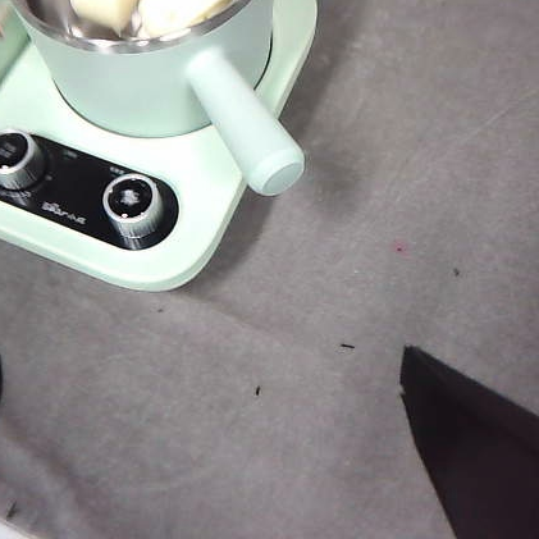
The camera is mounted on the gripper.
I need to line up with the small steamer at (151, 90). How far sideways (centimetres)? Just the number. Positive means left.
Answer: 3
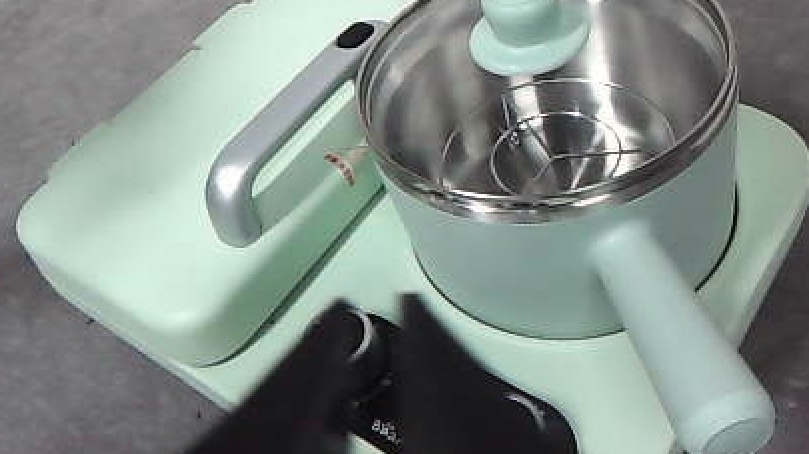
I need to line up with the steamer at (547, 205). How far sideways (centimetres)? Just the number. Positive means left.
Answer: -6
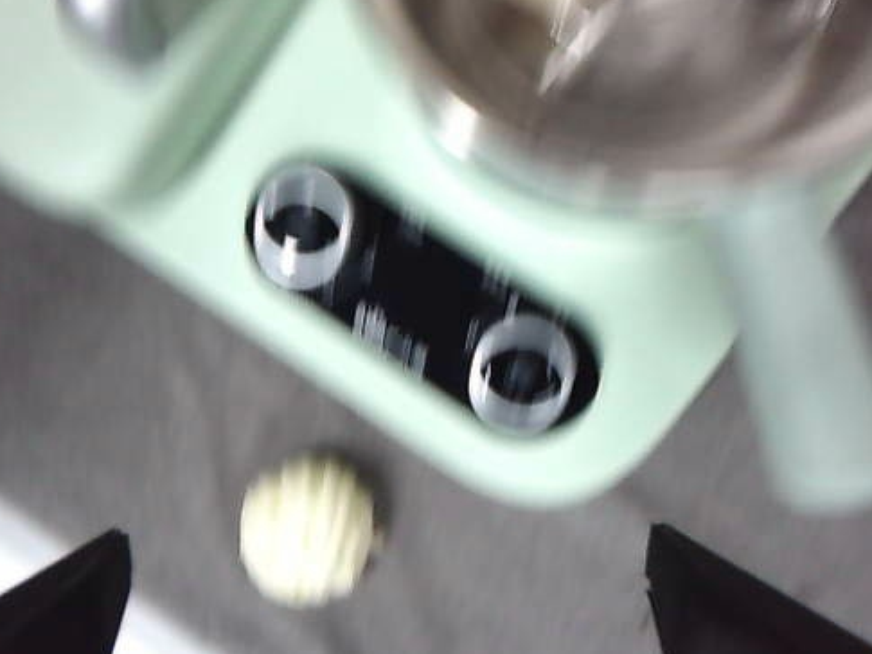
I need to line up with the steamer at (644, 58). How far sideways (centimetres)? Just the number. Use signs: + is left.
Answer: -7
